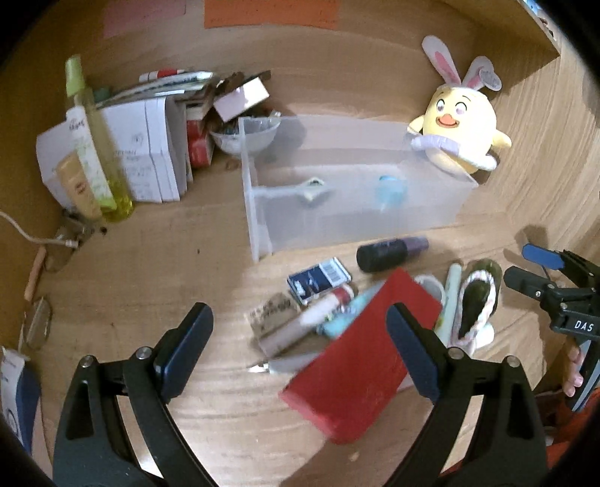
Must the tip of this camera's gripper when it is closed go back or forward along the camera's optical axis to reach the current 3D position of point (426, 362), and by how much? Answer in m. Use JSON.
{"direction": "back", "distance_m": 0.066}

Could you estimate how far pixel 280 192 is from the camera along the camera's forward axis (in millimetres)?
156

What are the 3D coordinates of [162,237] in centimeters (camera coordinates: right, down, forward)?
(-14.8, -0.5, 21.8)

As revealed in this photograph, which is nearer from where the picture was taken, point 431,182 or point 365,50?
point 431,182

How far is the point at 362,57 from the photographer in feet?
0.957

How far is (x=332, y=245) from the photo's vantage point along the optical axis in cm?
22.7

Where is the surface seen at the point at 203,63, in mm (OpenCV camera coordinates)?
(-150, -277, 254)

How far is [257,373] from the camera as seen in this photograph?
142mm

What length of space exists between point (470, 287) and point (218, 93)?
0.382 metres

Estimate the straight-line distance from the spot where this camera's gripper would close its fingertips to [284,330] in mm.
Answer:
38

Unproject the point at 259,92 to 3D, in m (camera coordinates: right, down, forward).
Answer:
(-0.054, -0.202, 0.260)

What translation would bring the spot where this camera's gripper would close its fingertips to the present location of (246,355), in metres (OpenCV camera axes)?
(-0.039, 0.048, 0.020)

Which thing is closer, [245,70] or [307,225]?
[307,225]

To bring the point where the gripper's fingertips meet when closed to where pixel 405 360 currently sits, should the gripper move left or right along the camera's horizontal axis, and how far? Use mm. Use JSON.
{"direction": "right", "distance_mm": 45}

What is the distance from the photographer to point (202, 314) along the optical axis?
0.094 m

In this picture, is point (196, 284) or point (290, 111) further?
point (290, 111)

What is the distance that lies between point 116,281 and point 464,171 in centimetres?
41.0

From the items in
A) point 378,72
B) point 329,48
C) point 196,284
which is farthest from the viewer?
point 378,72

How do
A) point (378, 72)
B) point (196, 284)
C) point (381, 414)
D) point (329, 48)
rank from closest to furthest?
point (381, 414)
point (196, 284)
point (329, 48)
point (378, 72)

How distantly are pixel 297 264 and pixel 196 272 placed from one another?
0.308 feet

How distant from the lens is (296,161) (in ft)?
1.028

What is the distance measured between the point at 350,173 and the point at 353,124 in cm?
7.3

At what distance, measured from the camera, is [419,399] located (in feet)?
0.419

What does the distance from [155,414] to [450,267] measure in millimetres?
257

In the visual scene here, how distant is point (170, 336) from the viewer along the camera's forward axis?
0.074 metres

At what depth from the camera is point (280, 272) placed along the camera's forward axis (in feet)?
0.662

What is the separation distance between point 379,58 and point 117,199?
46.1 cm
